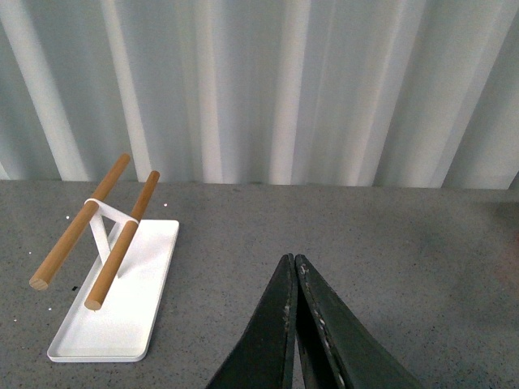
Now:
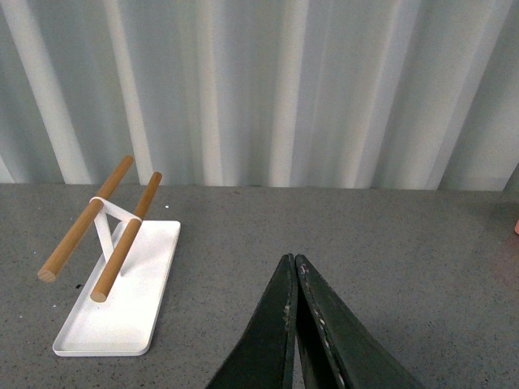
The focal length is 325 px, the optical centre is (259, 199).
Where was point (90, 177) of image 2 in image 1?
[87, 173]
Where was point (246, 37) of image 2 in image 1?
[247, 31]
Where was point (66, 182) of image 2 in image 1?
[63, 179]
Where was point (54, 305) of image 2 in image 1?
[50, 308]
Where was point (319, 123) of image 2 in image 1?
[322, 120]
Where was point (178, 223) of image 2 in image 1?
[176, 222]
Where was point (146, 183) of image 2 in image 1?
[144, 181]
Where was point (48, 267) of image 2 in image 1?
[40, 274]
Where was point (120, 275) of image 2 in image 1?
[117, 277]
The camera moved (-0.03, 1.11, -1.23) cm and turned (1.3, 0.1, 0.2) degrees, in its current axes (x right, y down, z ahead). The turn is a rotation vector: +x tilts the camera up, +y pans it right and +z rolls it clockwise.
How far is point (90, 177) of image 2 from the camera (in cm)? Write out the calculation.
In image 1: (87, 173)
Lens distortion: small
Corrected for the turn = (87, 173) rotated by (-1.3, -0.1, -0.2) degrees = (86, 181)
Shift in x = 86 − 90 = -4 px, too small to triangulate
Estimated depth ≈ 67.3 cm
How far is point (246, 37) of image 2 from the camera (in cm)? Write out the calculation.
In image 1: (247, 31)
Lens distortion: small
Corrected for the turn = (247, 31) rotated by (-1.3, -0.1, -0.2) degrees = (246, 40)
Shift in y = 40 − 37 = 3 px, too small to triangulate
Estimated depth ≈ 54.6 cm
